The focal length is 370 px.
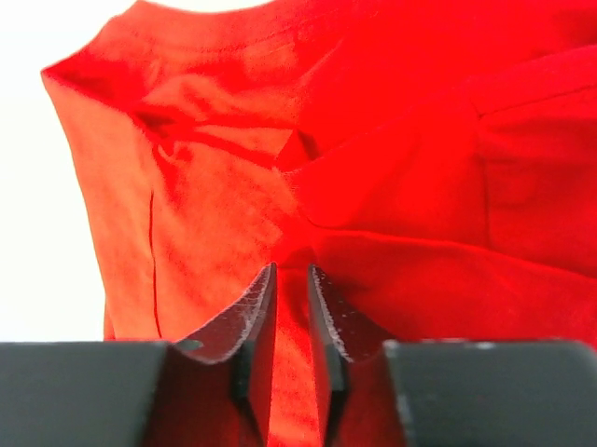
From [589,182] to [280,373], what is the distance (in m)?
0.12

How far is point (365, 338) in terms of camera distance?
0.256ft

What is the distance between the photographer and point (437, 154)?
11.6cm

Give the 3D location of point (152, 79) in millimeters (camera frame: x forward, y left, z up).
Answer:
(178, 71, 71)

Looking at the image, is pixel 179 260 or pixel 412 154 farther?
pixel 179 260

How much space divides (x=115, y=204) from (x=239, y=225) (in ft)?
0.29

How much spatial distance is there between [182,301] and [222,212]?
0.181 ft

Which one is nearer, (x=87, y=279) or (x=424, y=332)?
(x=424, y=332)

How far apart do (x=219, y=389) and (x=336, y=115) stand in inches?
4.21

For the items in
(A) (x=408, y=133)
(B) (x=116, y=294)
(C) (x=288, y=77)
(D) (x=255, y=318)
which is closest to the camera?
(D) (x=255, y=318)

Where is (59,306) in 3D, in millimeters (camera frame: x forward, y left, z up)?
(301, 198, -69)

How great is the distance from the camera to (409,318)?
125 mm

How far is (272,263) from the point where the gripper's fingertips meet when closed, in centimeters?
0.9

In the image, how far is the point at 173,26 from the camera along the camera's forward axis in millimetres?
170

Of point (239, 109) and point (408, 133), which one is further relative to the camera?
point (239, 109)

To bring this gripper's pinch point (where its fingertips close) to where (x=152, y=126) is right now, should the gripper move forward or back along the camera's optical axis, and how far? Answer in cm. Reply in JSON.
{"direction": "forward", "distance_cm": 2.8}

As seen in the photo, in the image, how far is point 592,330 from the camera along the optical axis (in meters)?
0.10

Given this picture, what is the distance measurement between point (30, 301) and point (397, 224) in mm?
354

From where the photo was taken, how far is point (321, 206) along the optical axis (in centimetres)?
13.1

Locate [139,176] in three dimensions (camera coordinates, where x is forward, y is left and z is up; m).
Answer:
(0.185, 0.080, 0.024)

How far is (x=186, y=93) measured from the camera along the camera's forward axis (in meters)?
0.16

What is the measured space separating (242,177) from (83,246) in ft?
0.58

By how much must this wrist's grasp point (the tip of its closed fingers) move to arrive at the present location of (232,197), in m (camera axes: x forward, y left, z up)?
(0.010, 0.026, 0.032)

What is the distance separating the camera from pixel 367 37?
12.5 centimetres

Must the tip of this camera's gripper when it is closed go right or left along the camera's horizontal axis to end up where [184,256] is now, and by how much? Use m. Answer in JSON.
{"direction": "left", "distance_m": 0.053}

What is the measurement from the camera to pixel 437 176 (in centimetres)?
11.7

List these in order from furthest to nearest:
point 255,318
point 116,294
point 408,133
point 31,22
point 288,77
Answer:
point 31,22
point 116,294
point 288,77
point 408,133
point 255,318
